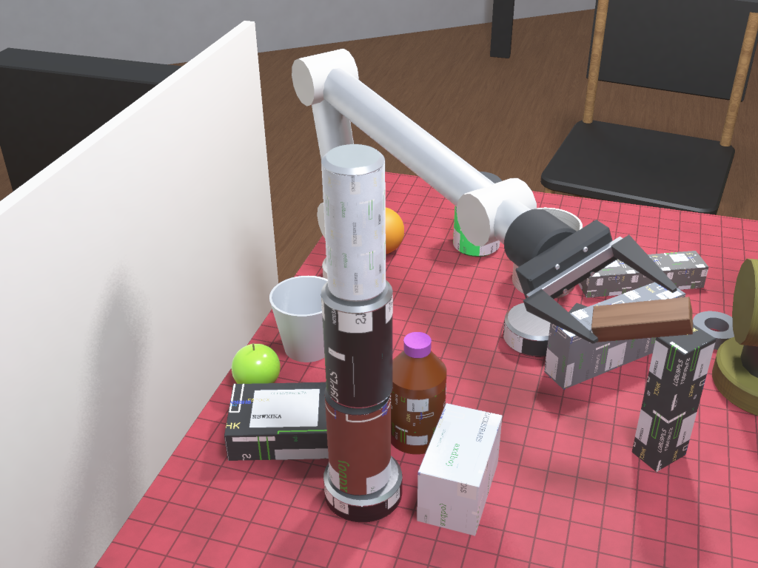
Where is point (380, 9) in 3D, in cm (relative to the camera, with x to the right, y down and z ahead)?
(0.6, -139.9, 446.2)

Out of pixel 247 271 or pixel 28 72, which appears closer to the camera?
pixel 247 271

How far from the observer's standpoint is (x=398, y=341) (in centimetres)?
119.1

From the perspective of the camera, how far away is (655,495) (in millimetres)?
961

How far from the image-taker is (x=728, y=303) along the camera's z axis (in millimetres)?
1255

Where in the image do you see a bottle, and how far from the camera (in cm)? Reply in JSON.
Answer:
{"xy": [417, 395], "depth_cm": 96.4}

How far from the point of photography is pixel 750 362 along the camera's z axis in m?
1.071

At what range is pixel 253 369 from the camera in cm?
107.4

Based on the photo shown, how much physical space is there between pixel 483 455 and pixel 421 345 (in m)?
0.136

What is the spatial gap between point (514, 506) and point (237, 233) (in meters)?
0.838

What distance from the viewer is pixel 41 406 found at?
110.7 cm

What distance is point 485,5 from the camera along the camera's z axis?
4.653 meters

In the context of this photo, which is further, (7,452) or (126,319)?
(126,319)

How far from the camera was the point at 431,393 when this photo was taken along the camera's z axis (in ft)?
3.174

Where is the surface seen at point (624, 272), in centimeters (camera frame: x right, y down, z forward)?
(35.1, -1.6, 125.6)

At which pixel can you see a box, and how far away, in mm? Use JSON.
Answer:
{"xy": [277, 421], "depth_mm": 1004}

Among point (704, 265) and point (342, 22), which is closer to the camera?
point (704, 265)

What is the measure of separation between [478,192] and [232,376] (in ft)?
1.324

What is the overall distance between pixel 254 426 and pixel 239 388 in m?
0.070
